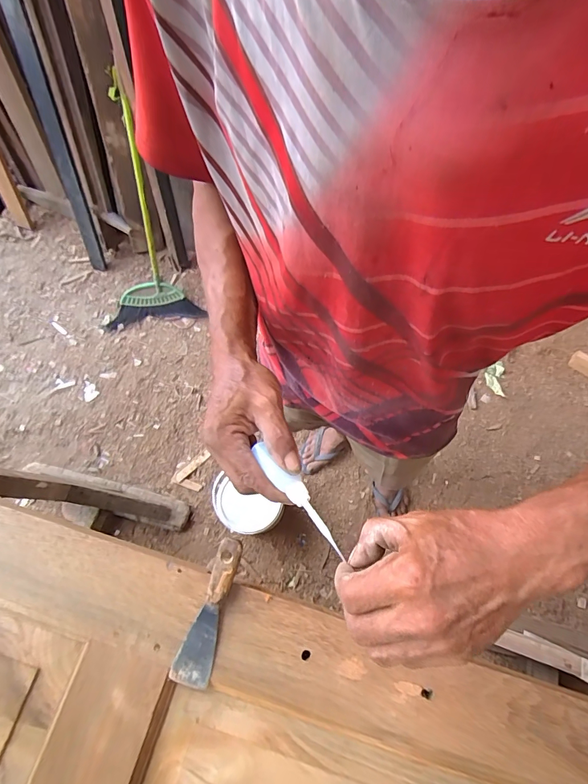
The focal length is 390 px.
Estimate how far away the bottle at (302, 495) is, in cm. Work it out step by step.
Edges: (252, 453), (342, 553)
Actual span across the line of sight ≈ 11.4 cm
Apparent span = √((342 − 252)² + (553 − 453)²) = 135 px
Depth = focal length × actual span / apparent span = 390 × 11.4 / 135 = 32.9 cm
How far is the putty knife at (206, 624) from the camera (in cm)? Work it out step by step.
Edges: (227, 536), (189, 687)
Actual span across the line of sight ≈ 18.5 cm
Apparent span = √((227 − 189)² + (687 − 536)²) = 156 px
Depth = focal length × actual span / apparent span = 390 × 18.5 / 156 = 46.2 cm
